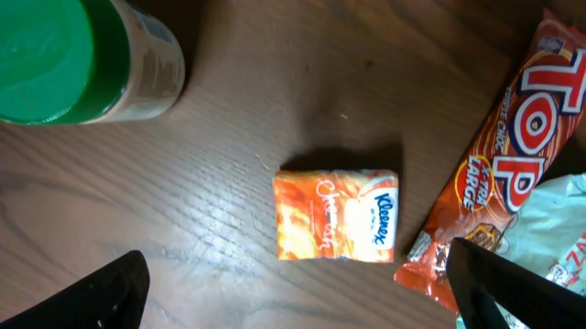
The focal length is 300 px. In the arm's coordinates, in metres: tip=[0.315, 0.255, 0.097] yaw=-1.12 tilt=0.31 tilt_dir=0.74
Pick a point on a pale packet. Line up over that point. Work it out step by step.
Pale packet: at (554, 228)
Where the gripper would land: (303, 207)
Offset right in the picture ≈ 0.137 m
Offset up in the picture ≈ -0.009 m
Picture right, in the arm's axes = (cos(yaw), sin(yaw)) = (cos(-1.12), sin(-1.12)) = (0.436, -0.900)
Picture up, in the arm's axes = (-sin(yaw), cos(yaw)) = (0.900, 0.436)
Move = offset right × picture right + offset up × picture up = 0.137 × (0.436, -0.900) + (-0.009) × (0.900, 0.436) = (0.052, -0.127) m
Goal = tip + move = (0.315, 0.255) + (0.052, -0.127) = (0.367, 0.128) m
Length of the move = √(0.052² + (-0.127)²) = 0.137 m
Lined up to begin with (within 0.02 m)? 0.137 ≥ 0.02, so no
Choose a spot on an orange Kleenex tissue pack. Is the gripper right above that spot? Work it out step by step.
Orange Kleenex tissue pack: at (336, 215)
Where the gripper would land: (303, 207)
Offset right in the picture ≈ 0.019 m
Offset up in the picture ≈ -0.005 m
Picture right, in the arm's axes = (cos(yaw), sin(yaw)) = (cos(-1.12), sin(-1.12)) = (0.436, -0.900)
Picture up, in the arm's axes = (-sin(yaw), cos(yaw)) = (0.900, 0.436)
Move = offset right × picture right + offset up × picture up = 0.019 × (0.436, -0.900) + (-0.005) × (0.900, 0.436) = (0.004, -0.019) m
Goal = tip + move = (0.315, 0.255) + (0.004, -0.019) = (0.319, 0.236) m
Length of the move = √(0.004² + (-0.019)²) = 0.019 m
Lined up (within 0.02 m)? 0.019 < 0.02, so yes
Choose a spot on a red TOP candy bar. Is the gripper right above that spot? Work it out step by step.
Red TOP candy bar: at (508, 156)
Where the gripper would land: (303, 207)
Offset right in the picture ≈ 0.110 m
Offset up in the picture ≈ 0.030 m
Picture right, in the arm's axes = (cos(yaw), sin(yaw)) = (cos(-1.12), sin(-1.12)) = (0.436, -0.900)
Picture up, in the arm's axes = (-sin(yaw), cos(yaw)) = (0.900, 0.436)
Move = offset right × picture right + offset up × picture up = 0.110 × (0.436, -0.900) + 0.030 × (0.900, 0.436) = (0.075, -0.086) m
Goal = tip + move = (0.315, 0.255) + (0.075, -0.086) = (0.390, 0.169) m
Length of the move = √(0.075² + (-0.086)²) = 0.114 m
Lined up (within 0.02 m)? 0.114 ≥ 0.02, so no
